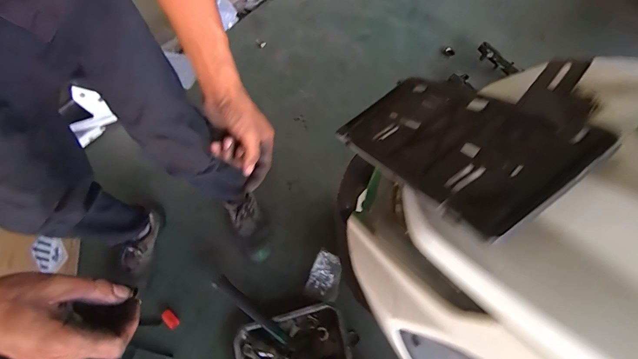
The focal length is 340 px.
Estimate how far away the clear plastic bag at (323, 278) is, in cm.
100.1
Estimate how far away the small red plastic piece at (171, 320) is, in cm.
96.2
